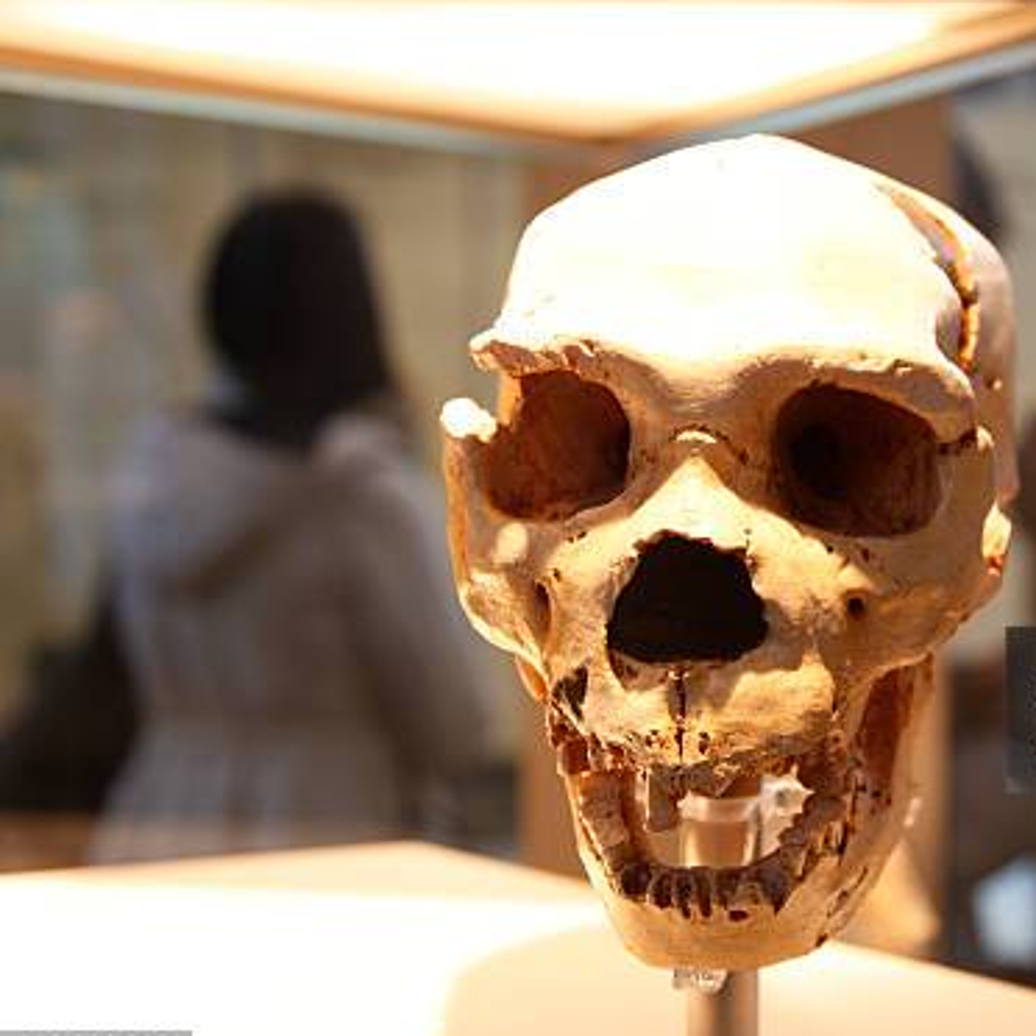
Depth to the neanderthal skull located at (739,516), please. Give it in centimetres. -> 65.5 centimetres
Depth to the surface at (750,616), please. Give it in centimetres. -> 66.8 centimetres
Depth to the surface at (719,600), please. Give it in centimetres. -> 67.3 centimetres
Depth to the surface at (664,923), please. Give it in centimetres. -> 66.9 centimetres
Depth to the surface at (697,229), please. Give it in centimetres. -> 67.7 centimetres
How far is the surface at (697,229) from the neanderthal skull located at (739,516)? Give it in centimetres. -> 7.9 centimetres
